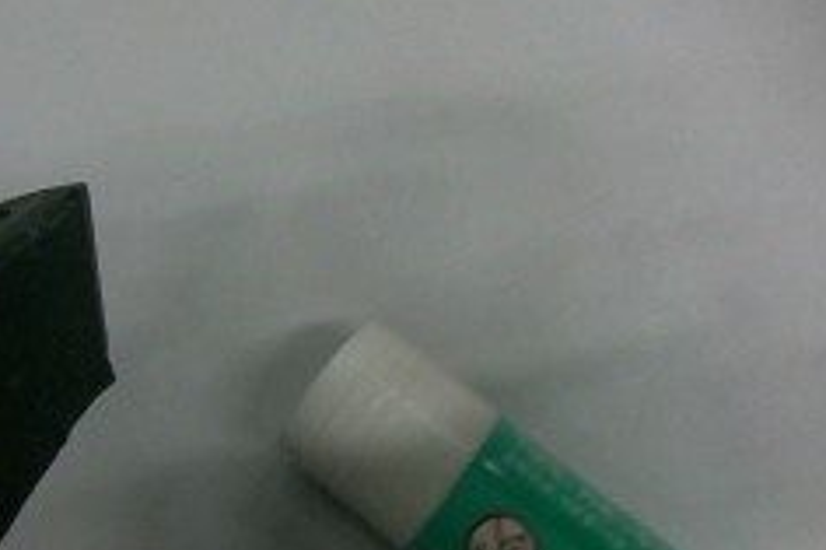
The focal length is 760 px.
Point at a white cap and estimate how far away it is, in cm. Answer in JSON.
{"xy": [390, 425], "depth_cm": 11.8}
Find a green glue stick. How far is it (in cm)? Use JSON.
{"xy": [467, 495], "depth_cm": 11.4}
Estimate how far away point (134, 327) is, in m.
0.142
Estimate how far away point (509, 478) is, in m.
0.114
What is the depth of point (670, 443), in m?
0.140
